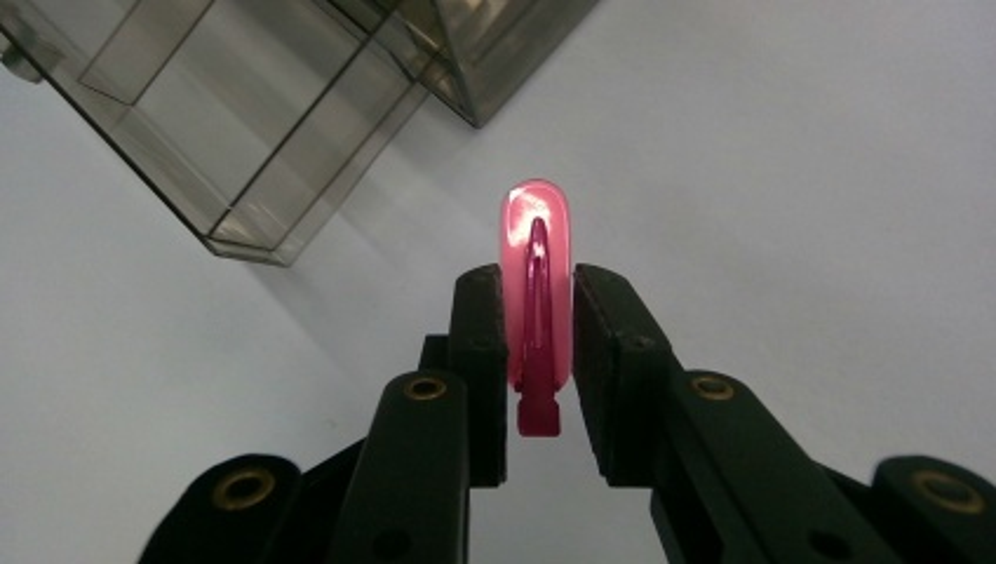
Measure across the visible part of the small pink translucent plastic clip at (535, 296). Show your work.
True span ~ 4.7 cm
Edge pixels: (535, 182), (535, 435)
Apparent span = 435 - 182 = 253 px
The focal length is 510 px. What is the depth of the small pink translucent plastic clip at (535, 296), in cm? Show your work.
Depth = focal length * true span / apparent span = 510 * 4.7 / 253 = 9.5 cm
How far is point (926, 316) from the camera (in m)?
0.153
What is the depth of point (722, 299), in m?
0.161
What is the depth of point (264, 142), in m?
0.191
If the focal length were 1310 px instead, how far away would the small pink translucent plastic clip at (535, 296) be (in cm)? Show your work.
Depth = focal length * true span / apparent span = 1310 * 4.7 / 253 = 24.3 cm
